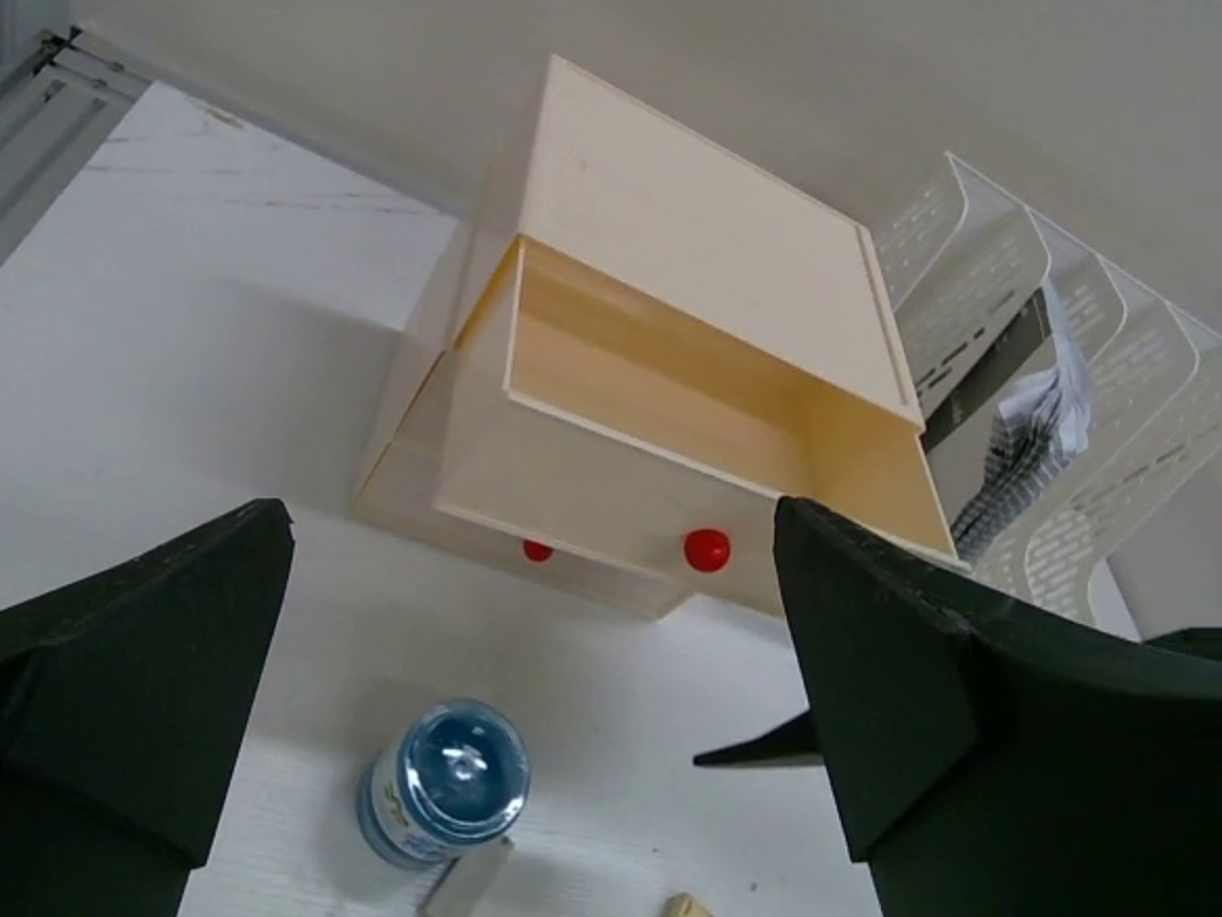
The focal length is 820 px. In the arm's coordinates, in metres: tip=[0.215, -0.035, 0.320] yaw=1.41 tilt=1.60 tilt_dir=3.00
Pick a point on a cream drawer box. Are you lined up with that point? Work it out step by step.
Cream drawer box: at (651, 350)
Going straight down, the gripper lands at: (215, 880)
Offset right in the image ≈ 0.114 m
Offset up in the image ≈ 0.200 m
Image right, in the arm's axes = (cos(yaw), sin(yaw)) = (cos(1.41), sin(1.41)) = (0.160, 0.987)
Image up, in the arm's axes = (-sin(yaw), cos(yaw)) = (-0.987, 0.160)
Move = offset right × image right + offset up × image up = 0.114 × (0.160, 0.987) + 0.200 × (-0.987, 0.160) = (-0.179, 0.145) m
New position = tip + move = (0.215, -0.035) + (-0.179, 0.145) = (0.036, 0.110) m
Distance to move = √((-0.179)² + 0.145²) = 0.230 m
Lined up (within 0.02 m)? 0.230 ≥ 0.02, so no
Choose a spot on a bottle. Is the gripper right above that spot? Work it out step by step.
Bottle: at (442, 792)
Going straight down, the gripper lands at: (215, 880)
Offset right in the image ≈ 0.078 m
Offset up in the image ≈ 0.031 m
Image right, in the arm's axes = (cos(yaw), sin(yaw)) = (cos(1.41), sin(1.41)) = (0.160, 0.987)
Image up, in the arm's axes = (-sin(yaw), cos(yaw)) = (-0.987, 0.160)
Move = offset right × image right + offset up × image up = 0.078 × (0.160, 0.987) + 0.031 × (-0.987, 0.160) = (-0.018, 0.082) m
New position = tip + move = (0.215, -0.035) + (-0.018, 0.082) = (0.197, 0.047) m
Distance to move = √((-0.018)² + 0.082²) = 0.084 m
Lined up (within 0.02 m)? 0.084 ≥ 0.02, so no
